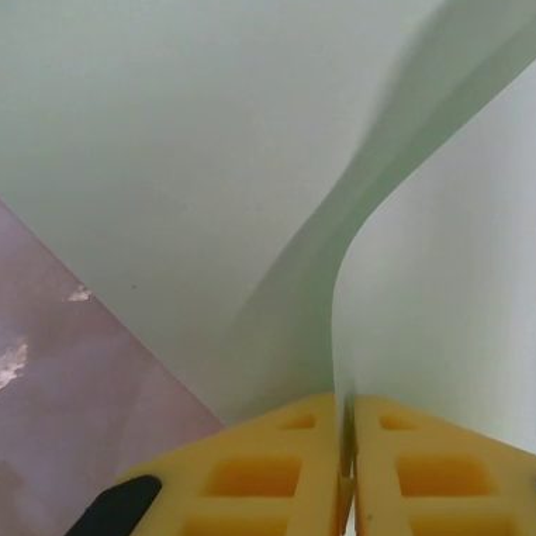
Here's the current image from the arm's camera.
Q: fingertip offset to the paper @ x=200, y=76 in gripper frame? left by 2.3 centimetres; up by 5.4 centimetres; forward by 1.6 centimetres
